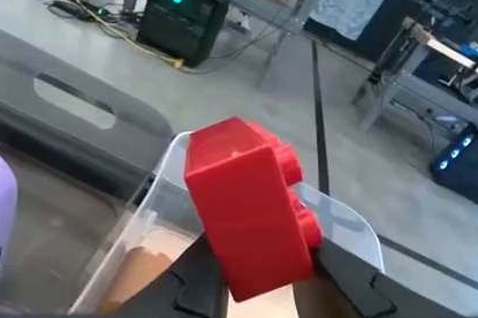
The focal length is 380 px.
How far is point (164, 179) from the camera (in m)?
0.219
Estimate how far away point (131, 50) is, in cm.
248.8
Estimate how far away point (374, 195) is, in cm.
239.7
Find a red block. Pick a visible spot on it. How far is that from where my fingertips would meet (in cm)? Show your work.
Where the fingertips would meet: at (262, 239), depth: about 10.9 cm
Red block: at (242, 167), depth: about 7.6 cm
Ahead = object depth - fingertip depth = 7.6 - 10.9 = -3.3 cm
Right of the fingertips: about -0.7 cm
Down from the fingertips: about -2.0 cm
Total distance = sqrt(ahead^2 + right^2 + down^2) = sqrt((-3.3)^2 + (-0.7)^2 + (-2.0)^2) = 3.9 cm
